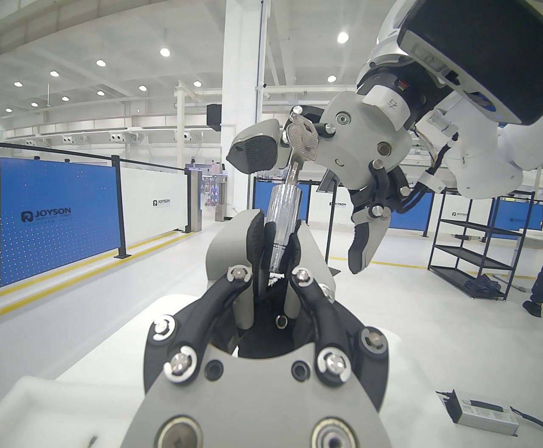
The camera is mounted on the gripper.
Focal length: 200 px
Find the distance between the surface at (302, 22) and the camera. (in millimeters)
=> Roughly 4289mm.
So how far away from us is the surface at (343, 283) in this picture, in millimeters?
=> It's about 2195mm away.
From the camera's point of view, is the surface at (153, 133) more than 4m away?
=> yes
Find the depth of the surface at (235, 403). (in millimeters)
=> Around 53mm.
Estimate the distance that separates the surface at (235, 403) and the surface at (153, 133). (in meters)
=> 6.36m or so.
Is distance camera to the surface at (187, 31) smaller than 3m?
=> no
